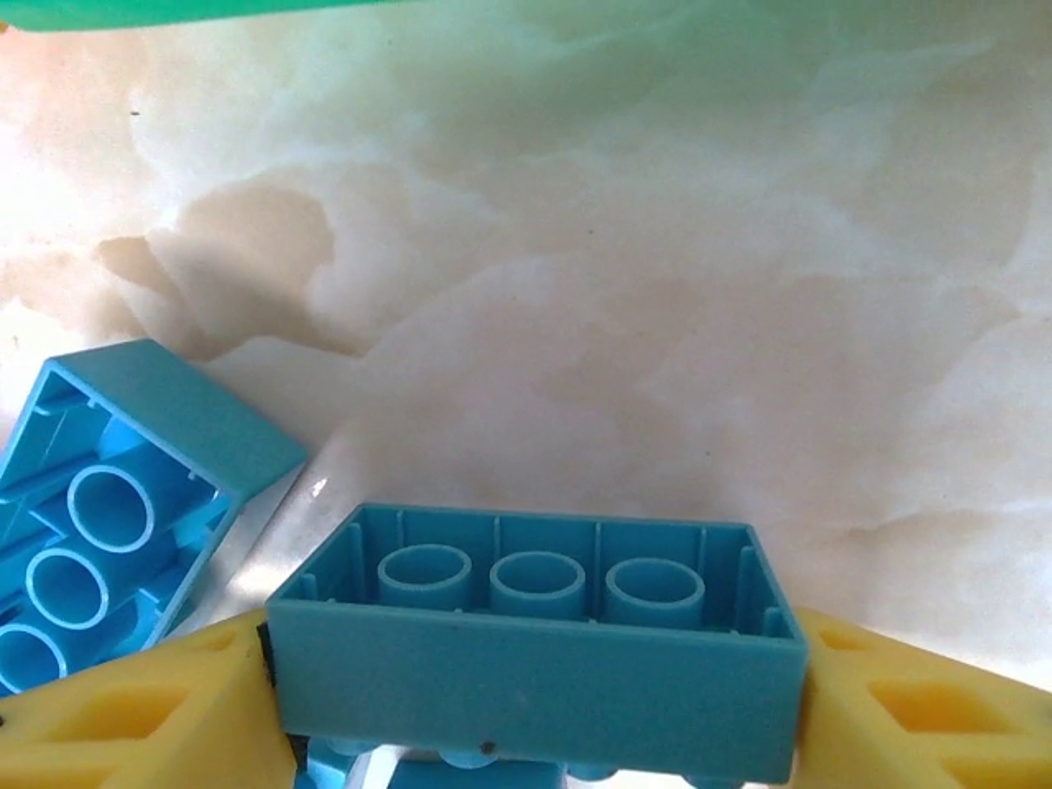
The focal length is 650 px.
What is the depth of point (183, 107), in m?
0.096
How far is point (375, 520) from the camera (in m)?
0.096
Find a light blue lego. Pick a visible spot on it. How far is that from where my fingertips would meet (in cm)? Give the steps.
Where the fingertips would meet: pixel (530, 645), depth ≈ 9.3 cm
Light blue lego: pixel (582, 641), depth ≈ 7.0 cm
Forward = object depth - fingertip depth = 7.0 - 9.3 = -2.3 cm
Right of the fingertips ≈ 0.5 cm
Down from the fingertips ≈ -0.9 cm
Total distance = sqrt(forward^2 + right^2 + down^2) = sqrt((-2.3)^2 + 0.5^2 + (-0.9)^2) = 2.5 cm
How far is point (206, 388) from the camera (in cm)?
9.9
